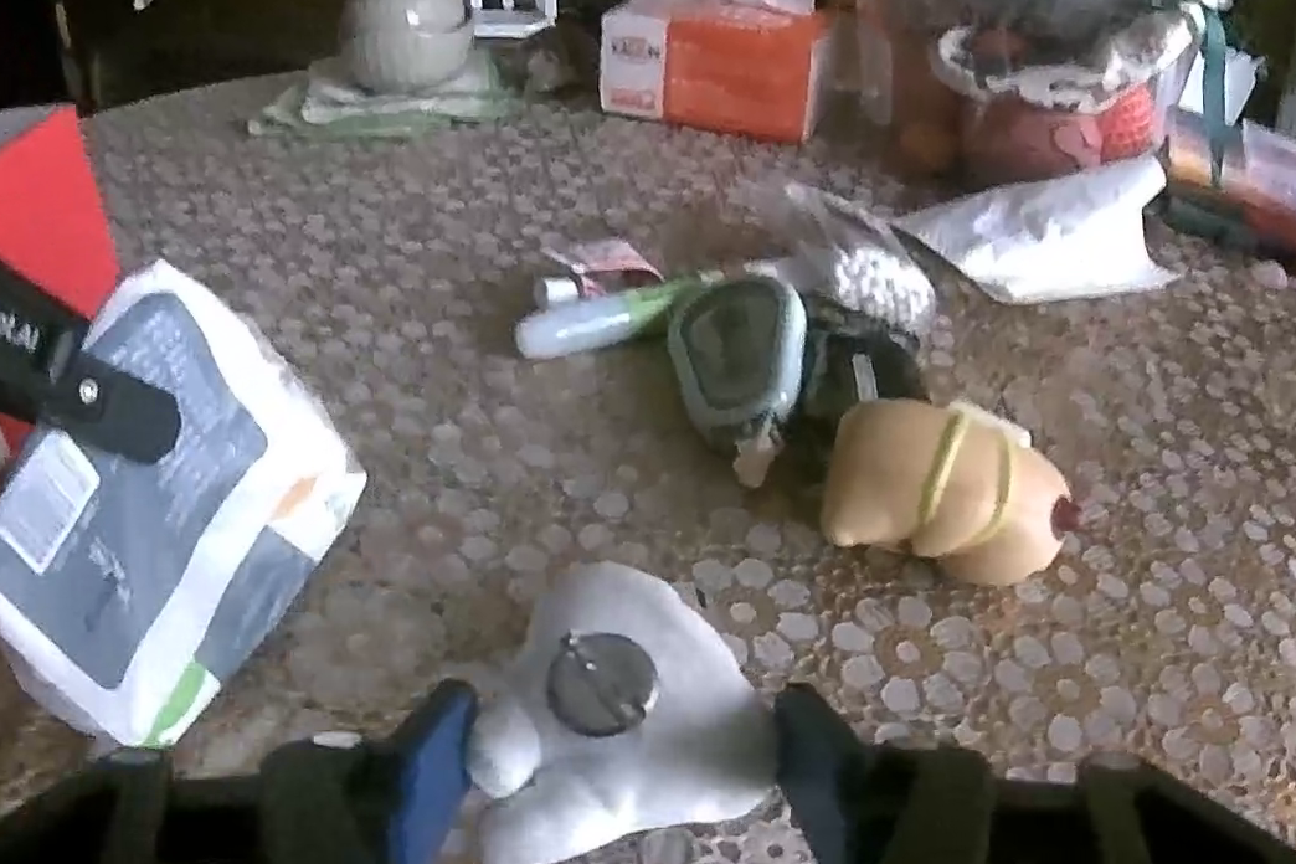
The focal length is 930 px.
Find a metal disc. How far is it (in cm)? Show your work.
Pixel: (602, 685)
Opposite edges: (548, 685), (657, 685)
Size in pixels = 657 - 548 = 109 px
True size ≈ 1.7 cm
Distance from the camera = focal length × true size / size in pixels = 930 × 1.7 / 109 = 14.5 cm
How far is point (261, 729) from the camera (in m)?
0.227
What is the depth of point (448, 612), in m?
0.259
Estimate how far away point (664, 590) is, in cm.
15.3
